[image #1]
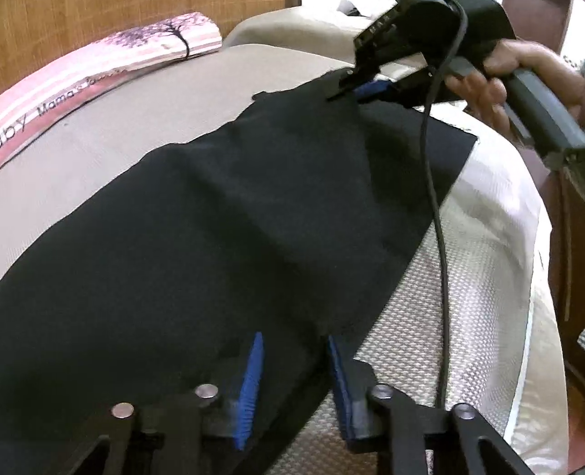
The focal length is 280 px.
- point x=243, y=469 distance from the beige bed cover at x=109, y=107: 44.3 centimetres
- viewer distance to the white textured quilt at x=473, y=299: 14.5 centimetres
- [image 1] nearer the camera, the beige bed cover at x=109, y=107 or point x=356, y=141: point x=356, y=141
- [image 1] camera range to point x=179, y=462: 4.3 centimetres
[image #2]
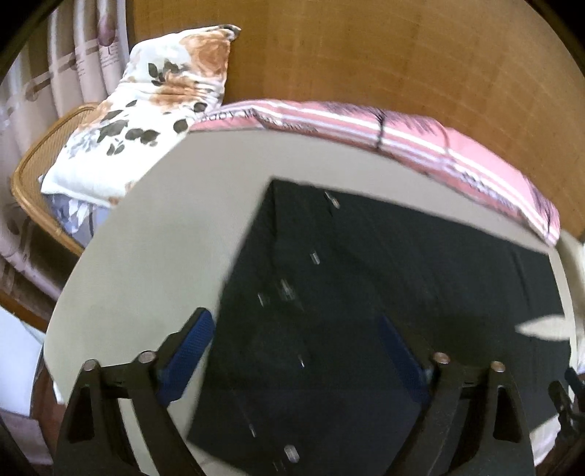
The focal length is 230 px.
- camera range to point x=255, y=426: 14.9 centimetres
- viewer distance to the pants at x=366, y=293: 22.8 centimetres
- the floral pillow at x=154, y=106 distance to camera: 42.1 centimetres
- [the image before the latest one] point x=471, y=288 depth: 15.0 centimetres
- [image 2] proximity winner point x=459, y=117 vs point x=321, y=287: point x=321, y=287
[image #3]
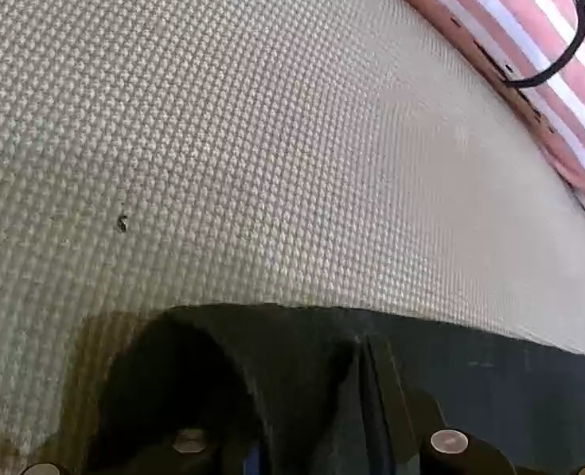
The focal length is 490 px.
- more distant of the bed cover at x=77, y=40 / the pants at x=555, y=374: the pants
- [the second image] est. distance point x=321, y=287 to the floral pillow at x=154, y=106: 60.2 centimetres
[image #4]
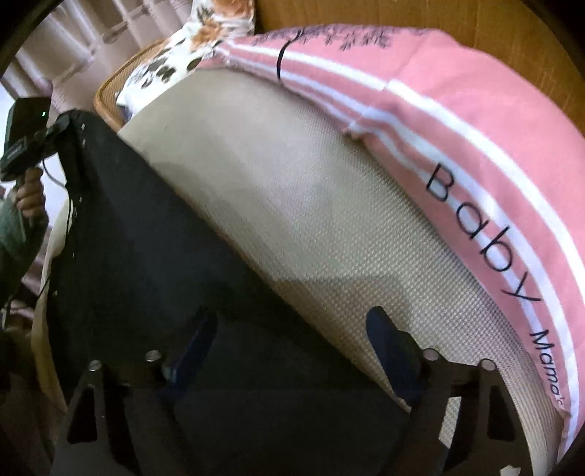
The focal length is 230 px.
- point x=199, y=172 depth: 21.1 centimetres
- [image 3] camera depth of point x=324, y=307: 14.5 centimetres
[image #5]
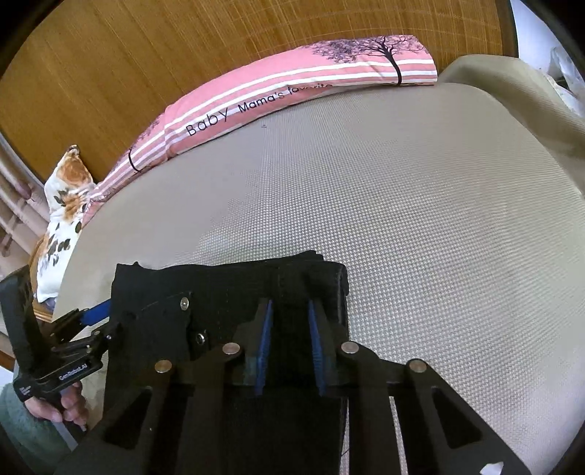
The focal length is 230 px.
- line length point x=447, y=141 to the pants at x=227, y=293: 28.0 centimetres
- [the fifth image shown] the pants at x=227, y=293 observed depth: 12.7 centimetres
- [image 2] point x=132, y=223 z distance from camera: 27.9 centimetres
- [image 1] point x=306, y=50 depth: 57.6 centimetres
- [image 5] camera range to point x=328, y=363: 7.0 centimetres
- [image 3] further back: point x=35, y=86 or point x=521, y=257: point x=521, y=257
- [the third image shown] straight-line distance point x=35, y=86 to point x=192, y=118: 4.6 centimetres
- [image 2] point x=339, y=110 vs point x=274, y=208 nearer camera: point x=274, y=208
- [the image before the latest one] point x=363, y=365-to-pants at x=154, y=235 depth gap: 5.8 centimetres
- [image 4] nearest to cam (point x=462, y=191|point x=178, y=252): point x=462, y=191
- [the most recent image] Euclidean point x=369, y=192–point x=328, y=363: 17.0 centimetres
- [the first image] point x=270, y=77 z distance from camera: 36.7 centimetres
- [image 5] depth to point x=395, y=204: 18.2 centimetres
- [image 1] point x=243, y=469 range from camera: 8.7 centimetres
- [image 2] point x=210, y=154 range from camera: 37.8 centimetres
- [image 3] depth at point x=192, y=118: 13.4 centimetres
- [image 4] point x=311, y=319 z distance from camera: 13.5 centimetres
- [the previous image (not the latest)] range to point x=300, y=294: 14.2 centimetres
